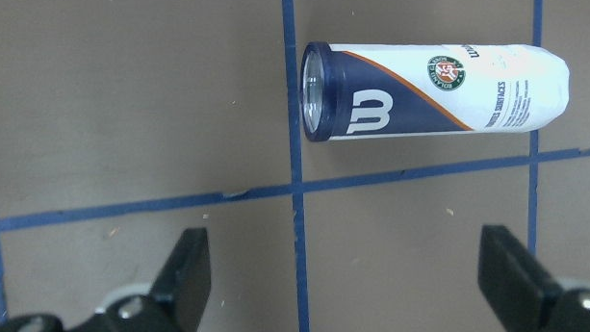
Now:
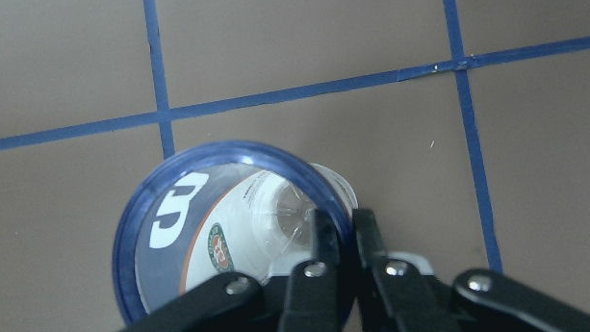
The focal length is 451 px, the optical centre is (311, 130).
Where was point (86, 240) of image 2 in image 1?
[190, 18]
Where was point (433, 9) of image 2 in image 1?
out of view
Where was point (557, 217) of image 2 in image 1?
[582, 47]
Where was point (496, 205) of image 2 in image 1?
[543, 32]
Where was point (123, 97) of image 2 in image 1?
out of view
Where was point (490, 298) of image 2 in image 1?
on the gripper
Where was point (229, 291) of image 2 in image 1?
on the gripper
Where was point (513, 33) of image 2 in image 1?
out of view
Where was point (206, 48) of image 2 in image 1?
out of view
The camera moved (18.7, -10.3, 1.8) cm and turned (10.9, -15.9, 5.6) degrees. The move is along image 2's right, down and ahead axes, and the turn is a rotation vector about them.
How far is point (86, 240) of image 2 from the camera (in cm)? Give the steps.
In image 1: (190, 18)
Lens distortion: small
Without the rotation = (190, 18) rotated by (-10.9, 15.9, -5.6) degrees = (314, 114)
Shift in x = 314 - 86 = 228 px
Pixels from centre = 314 - 311 = 3 px
Depth = (focal length * move right - pixels from centre * move ahead) / shift = (451 * 18.7 - 3 * 1.8) / 228 = (8433.7 - 5.4) / 228 = 8428.3 / 228 = 37.0 cm
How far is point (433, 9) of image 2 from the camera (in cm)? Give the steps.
In image 1: out of view, so can't triangulate
Depth ≈ 36.8 cm
